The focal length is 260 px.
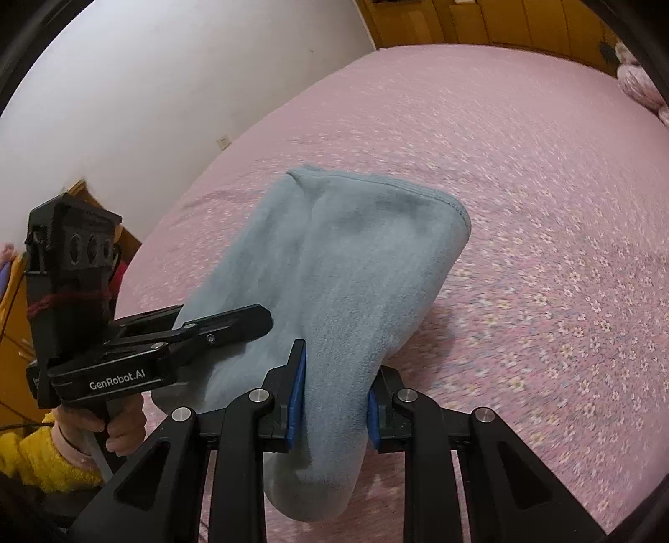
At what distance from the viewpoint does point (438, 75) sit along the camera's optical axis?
20.51 inches

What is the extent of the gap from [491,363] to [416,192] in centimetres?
13.7

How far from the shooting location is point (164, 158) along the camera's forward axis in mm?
1144

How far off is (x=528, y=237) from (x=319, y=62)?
97.86 inches

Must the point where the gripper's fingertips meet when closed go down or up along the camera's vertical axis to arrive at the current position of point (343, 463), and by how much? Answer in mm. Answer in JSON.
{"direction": "down", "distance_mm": 40}

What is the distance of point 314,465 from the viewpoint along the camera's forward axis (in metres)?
0.086

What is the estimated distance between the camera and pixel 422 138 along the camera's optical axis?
13.77 inches

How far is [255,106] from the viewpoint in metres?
1.468

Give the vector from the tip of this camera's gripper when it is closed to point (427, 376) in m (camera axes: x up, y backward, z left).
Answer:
(-0.037, -0.048, -0.067)

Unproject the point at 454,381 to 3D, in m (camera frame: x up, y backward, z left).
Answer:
(-0.076, -0.167, -0.087)

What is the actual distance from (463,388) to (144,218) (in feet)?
5.387

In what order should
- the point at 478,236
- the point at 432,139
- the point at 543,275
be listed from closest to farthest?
the point at 543,275
the point at 478,236
the point at 432,139

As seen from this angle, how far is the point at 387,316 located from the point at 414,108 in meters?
0.499

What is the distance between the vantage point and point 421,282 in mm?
110

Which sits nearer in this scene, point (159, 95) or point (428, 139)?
point (428, 139)

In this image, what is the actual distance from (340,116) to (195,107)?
129.1 centimetres

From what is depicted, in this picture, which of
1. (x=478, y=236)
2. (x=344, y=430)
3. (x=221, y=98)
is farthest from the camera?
(x=221, y=98)

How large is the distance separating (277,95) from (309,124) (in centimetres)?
149.8

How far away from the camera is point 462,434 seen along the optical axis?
0.202ft

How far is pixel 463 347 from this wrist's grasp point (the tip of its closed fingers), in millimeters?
110

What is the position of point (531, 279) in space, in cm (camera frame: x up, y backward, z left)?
(0.0, -18.3, -17.3)

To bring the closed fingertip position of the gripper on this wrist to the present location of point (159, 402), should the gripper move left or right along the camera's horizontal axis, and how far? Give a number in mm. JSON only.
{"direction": "left", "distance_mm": 124}

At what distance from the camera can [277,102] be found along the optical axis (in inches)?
62.91

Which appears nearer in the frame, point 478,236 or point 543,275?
point 543,275

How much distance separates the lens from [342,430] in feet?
0.291

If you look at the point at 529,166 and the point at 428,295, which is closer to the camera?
the point at 428,295

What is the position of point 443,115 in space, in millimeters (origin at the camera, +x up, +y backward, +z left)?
(303, -376, -196)
